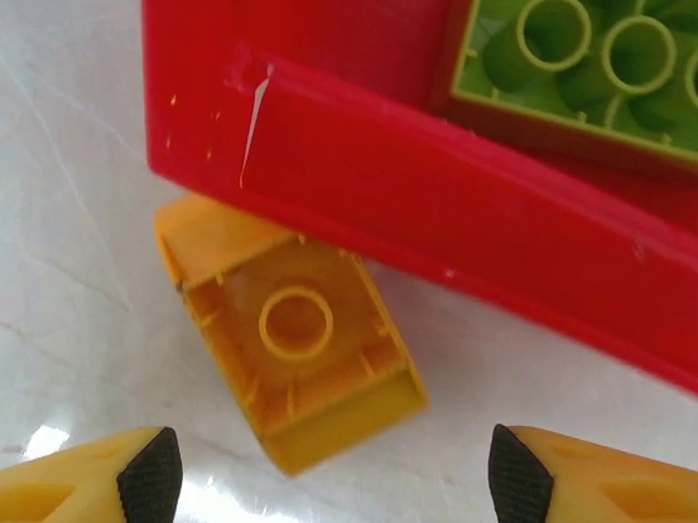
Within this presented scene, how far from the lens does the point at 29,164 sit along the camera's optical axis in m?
0.103

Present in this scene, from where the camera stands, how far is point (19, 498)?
67 mm

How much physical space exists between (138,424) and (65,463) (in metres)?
0.038

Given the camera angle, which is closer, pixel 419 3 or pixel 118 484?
pixel 118 484

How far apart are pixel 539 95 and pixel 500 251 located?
0.144 ft

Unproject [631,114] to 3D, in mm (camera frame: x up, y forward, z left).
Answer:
(29, 99, -56)

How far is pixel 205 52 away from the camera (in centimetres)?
6.0

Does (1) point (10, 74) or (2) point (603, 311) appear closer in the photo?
(2) point (603, 311)

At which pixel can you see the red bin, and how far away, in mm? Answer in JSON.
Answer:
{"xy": [439, 203], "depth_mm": 70}

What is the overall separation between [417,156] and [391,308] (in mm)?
53

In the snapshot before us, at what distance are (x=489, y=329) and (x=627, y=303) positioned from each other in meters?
0.043

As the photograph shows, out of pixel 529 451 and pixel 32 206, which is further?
pixel 32 206

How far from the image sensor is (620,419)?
4.72 inches

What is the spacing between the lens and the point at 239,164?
7.1 centimetres

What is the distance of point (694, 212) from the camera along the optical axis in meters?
0.114

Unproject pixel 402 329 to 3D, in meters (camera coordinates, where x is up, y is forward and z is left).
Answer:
(-0.016, 0.113, -0.012)

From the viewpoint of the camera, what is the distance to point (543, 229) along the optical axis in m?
0.069

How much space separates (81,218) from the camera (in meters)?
0.104
